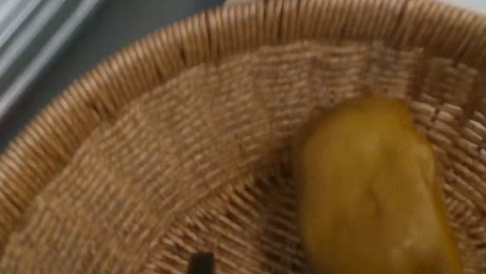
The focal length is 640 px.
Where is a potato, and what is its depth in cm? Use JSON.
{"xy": [377, 212], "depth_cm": 23.5}
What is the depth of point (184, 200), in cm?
28.5
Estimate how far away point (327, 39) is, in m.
0.264
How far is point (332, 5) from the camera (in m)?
0.253
